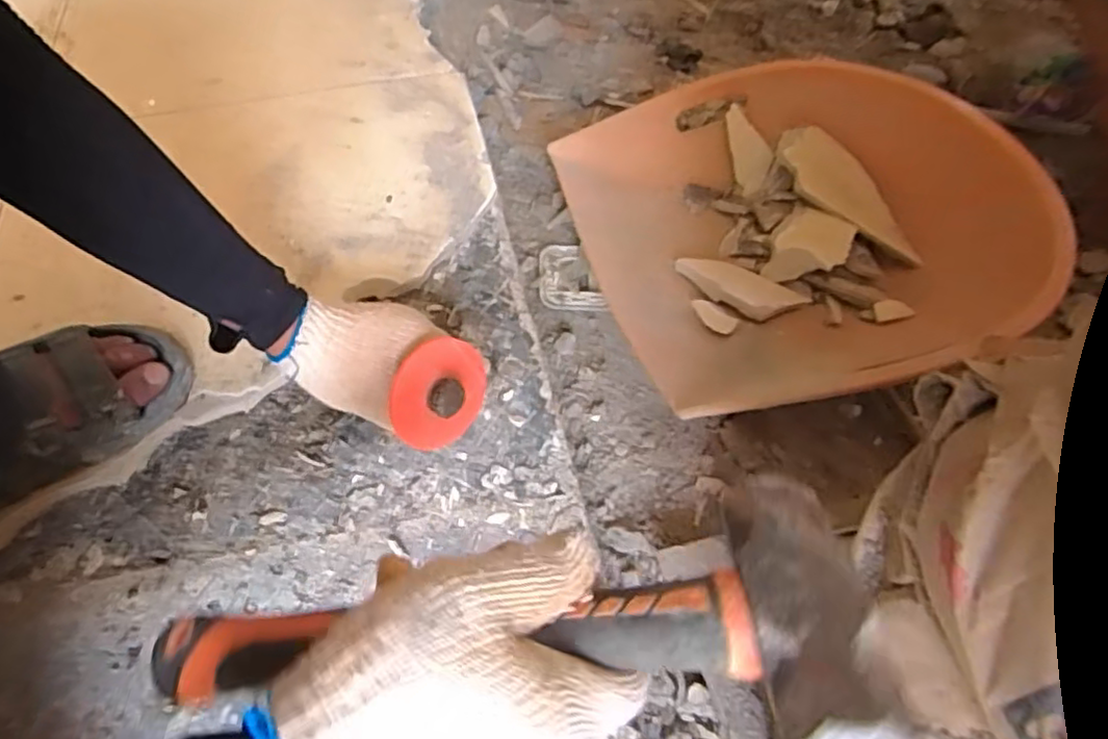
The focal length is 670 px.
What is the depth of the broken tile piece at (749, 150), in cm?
77.6
